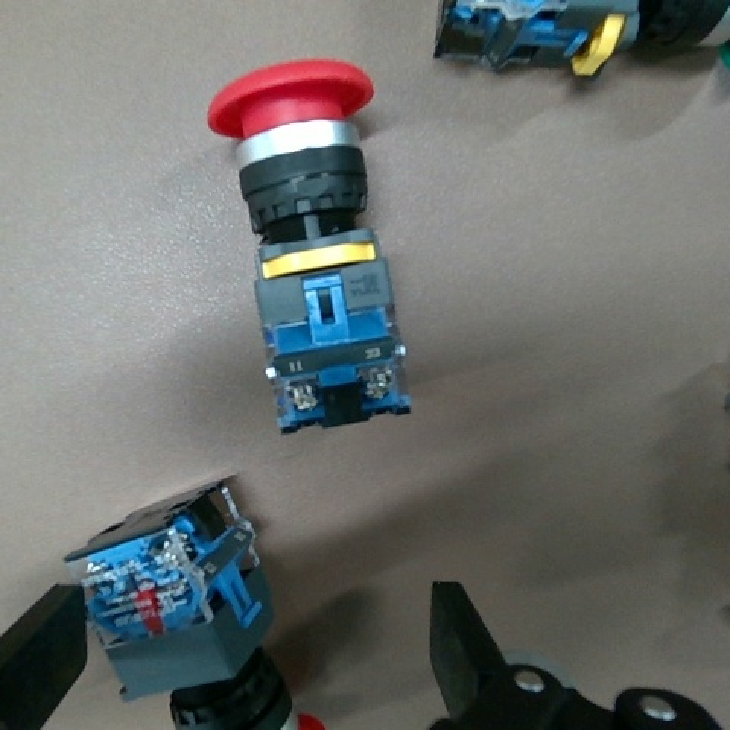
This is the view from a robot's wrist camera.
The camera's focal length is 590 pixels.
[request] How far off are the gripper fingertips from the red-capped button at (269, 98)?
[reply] 5.0 inches
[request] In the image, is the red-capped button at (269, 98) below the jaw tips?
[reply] no
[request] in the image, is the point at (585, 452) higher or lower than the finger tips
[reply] higher
